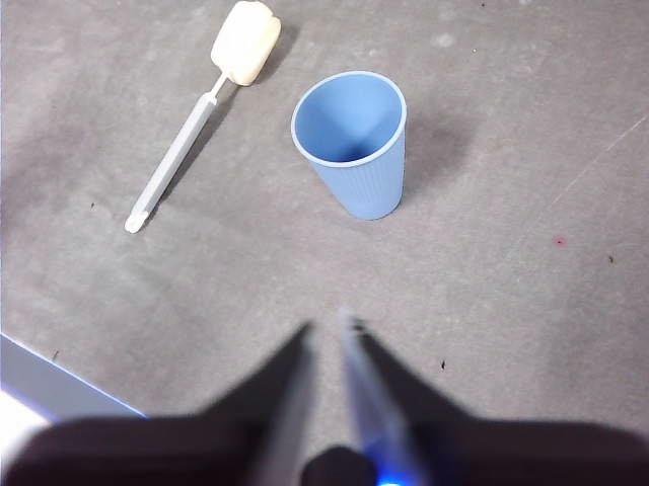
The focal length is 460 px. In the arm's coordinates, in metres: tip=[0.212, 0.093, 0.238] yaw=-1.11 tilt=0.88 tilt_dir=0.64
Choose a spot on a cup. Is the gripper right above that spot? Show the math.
Cup: pixel (348, 124)
Where the gripper would land: (393, 424)
Offset right in the image ≈ -0.020 m
Offset up in the image ≈ 0.228 m
Image right, in the arm's axes = (cos(yaw), sin(yaw)) = (cos(-1.11), sin(-1.11)) = (0.445, -0.896)
Image up, in the arm's axes = (-sin(yaw), cos(yaw)) = (0.896, 0.445)
Move = offset right × image right + offset up × image up = -0.020 × (0.445, -0.896) + 0.228 × (0.896, 0.445) = (0.195, 0.119) m
Goal = tip + move = (0.212, 0.093) + (0.195, 0.119) = (0.407, 0.212) m
Distance to move = √(0.195² + 0.119²) = 0.228 m
Lined up (within 0.02 m)? 0.228 ≥ 0.02, so no
